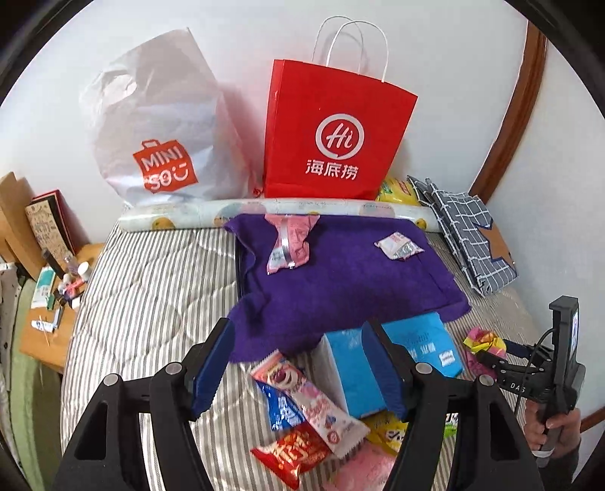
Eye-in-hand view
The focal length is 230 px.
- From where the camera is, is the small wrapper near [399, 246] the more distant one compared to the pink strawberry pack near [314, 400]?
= Yes
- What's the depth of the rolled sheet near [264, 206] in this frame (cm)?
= 35.6
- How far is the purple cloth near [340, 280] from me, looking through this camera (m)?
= 0.329
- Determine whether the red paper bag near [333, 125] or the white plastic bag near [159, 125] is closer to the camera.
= white plastic bag
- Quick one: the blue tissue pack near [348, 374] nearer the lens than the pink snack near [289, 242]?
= Yes
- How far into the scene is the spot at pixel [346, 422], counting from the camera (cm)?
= 14.9
